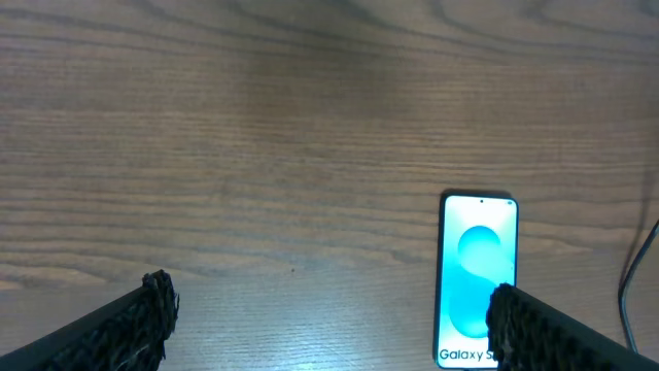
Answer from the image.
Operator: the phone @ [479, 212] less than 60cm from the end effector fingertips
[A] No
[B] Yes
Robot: B
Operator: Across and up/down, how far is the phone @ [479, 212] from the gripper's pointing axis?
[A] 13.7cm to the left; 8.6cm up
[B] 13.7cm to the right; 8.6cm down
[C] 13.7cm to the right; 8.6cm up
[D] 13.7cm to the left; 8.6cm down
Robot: B
